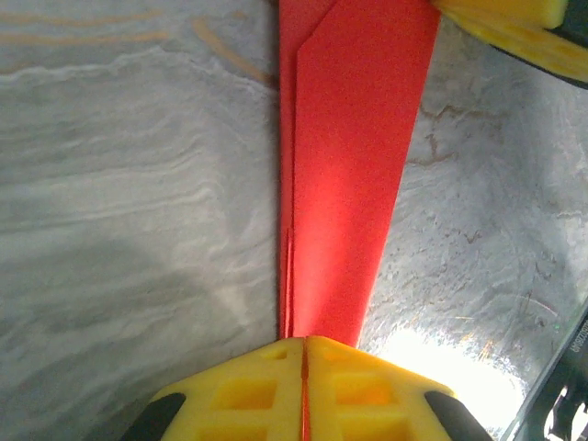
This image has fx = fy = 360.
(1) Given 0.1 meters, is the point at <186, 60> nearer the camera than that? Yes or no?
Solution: yes
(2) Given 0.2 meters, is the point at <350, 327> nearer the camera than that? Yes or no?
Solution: yes
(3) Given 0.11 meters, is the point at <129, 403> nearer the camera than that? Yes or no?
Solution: yes
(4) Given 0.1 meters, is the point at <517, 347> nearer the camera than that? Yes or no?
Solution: no
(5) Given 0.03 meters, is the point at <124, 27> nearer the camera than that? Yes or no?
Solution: no
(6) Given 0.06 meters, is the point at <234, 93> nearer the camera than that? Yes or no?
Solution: no
